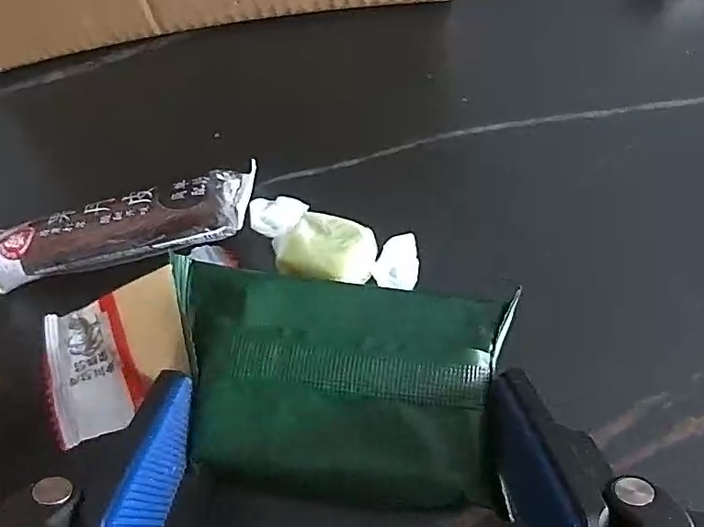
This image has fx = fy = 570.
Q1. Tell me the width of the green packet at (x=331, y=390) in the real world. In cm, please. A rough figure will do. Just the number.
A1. 6

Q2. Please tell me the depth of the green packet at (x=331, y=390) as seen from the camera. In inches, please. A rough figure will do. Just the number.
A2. 5

